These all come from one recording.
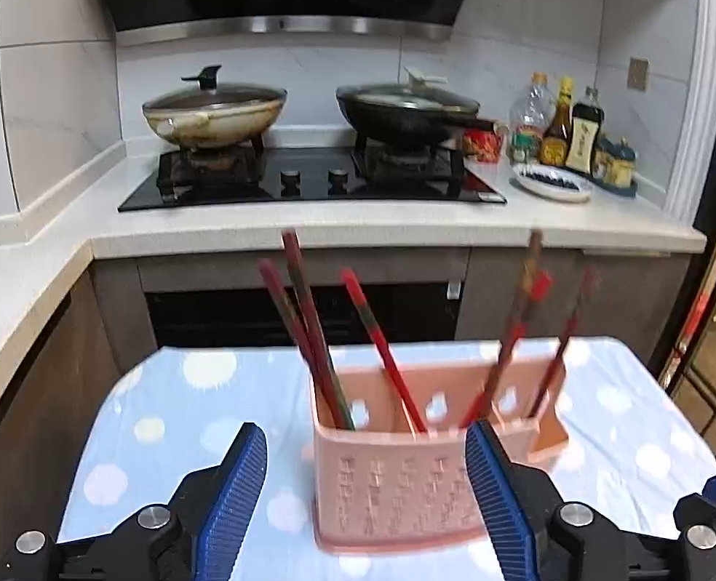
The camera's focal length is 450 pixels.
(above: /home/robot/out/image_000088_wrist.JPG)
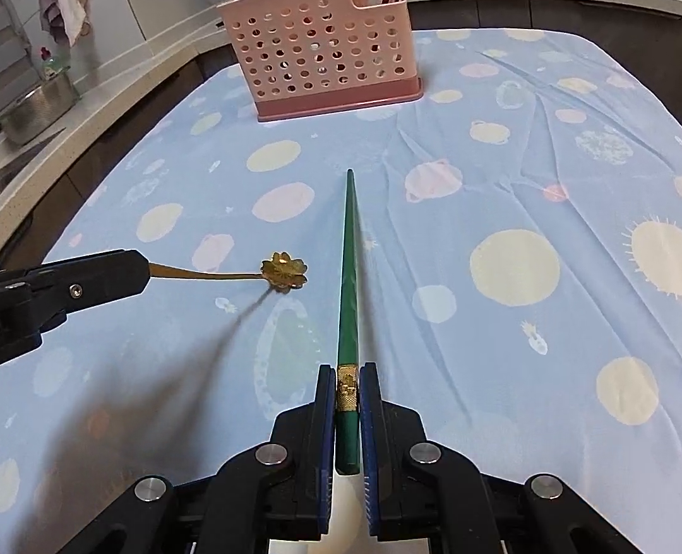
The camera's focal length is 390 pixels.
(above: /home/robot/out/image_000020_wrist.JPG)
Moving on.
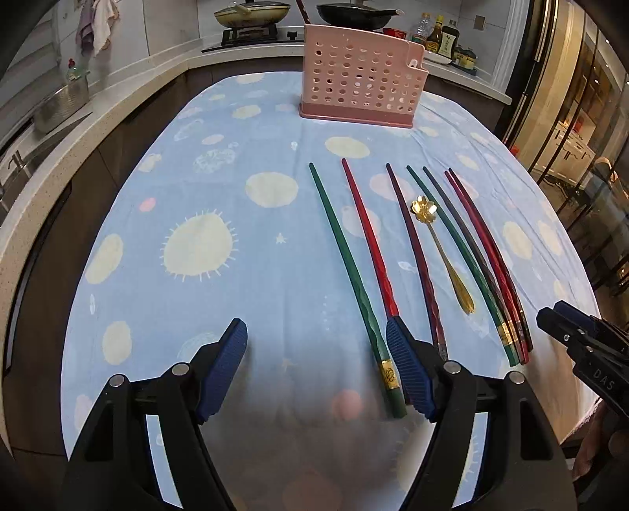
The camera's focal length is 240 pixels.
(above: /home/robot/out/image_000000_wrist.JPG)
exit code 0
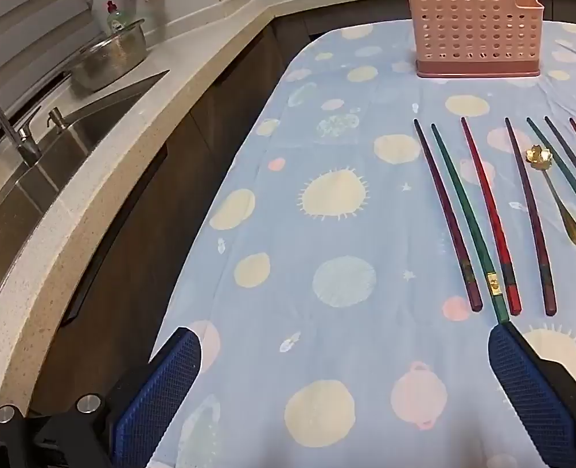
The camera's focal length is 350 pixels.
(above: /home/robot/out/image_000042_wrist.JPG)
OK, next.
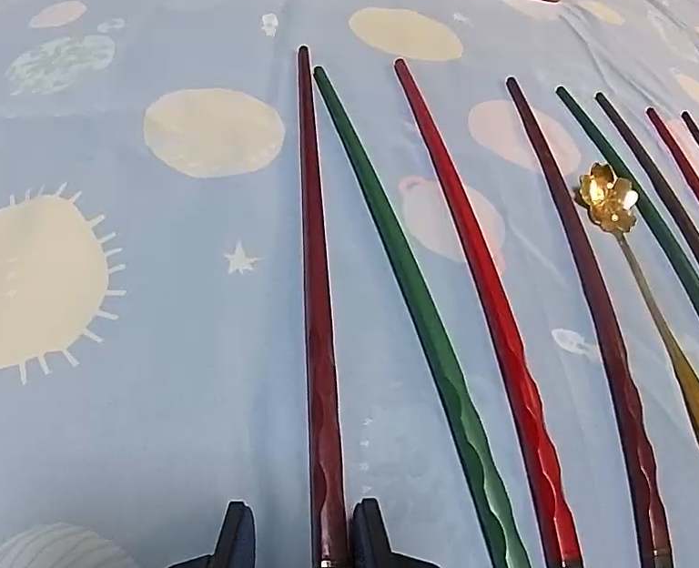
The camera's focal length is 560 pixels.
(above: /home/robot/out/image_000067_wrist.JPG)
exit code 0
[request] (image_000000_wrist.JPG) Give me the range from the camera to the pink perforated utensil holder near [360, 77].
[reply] I'd say 26.4 cm.
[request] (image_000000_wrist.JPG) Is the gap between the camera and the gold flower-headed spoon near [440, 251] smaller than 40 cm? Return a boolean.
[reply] true
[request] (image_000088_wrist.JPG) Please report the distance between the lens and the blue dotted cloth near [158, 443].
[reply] Depth: 38.7 cm.
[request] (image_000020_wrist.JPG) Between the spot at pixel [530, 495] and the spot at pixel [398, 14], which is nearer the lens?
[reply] The spot at pixel [530, 495] sits closer.
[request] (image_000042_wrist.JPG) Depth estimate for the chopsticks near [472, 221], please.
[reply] 25.7 cm from the camera.
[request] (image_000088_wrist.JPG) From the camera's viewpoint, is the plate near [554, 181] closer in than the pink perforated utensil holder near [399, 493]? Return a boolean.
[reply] false
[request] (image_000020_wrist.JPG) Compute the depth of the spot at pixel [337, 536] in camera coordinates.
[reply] Close to 13.4 cm.
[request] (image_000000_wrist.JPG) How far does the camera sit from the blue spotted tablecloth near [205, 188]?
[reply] I'd say 21.6 cm.
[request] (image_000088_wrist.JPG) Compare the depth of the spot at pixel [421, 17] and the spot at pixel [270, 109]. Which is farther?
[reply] The spot at pixel [421, 17] is more distant.
